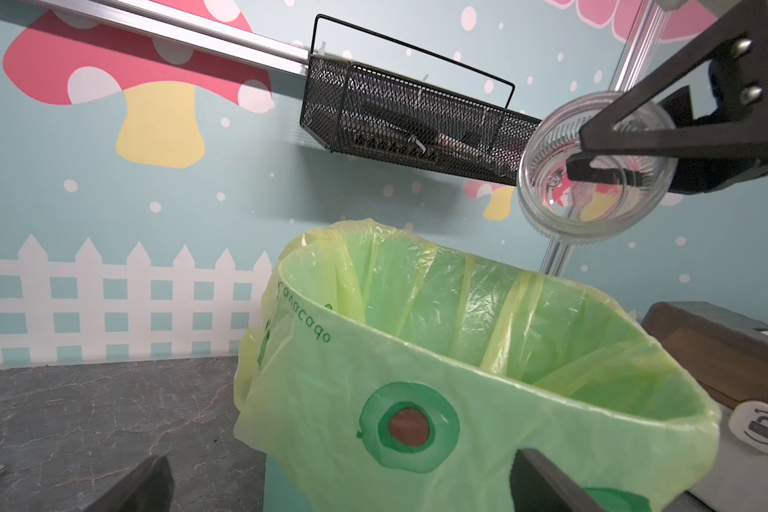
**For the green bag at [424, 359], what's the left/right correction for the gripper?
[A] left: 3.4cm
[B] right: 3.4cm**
[B] right: 3.4cm

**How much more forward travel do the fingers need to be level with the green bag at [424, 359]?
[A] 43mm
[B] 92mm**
[A] 43mm

